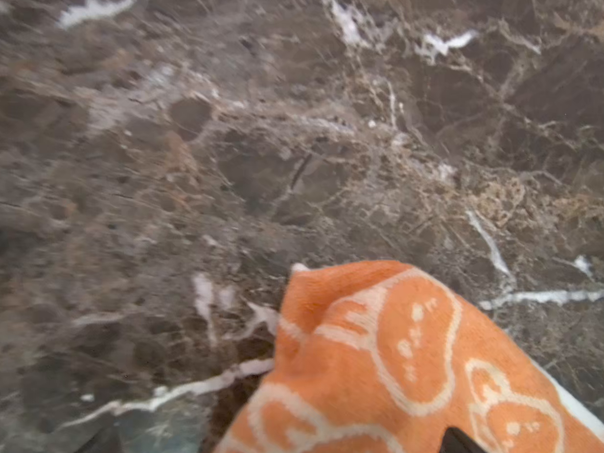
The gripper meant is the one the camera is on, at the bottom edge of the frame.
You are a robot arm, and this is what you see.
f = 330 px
Lateral offset direction of the cloth located at (395,363) relative to the TCP: left or right? Return JSON.
Answer:
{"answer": "right"}
Forward distance along the tool axis, fingertips to the cloth located at (395,363)? In centimeters, please. Roughly is fine. Return JSON.
Answer:
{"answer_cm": 3}
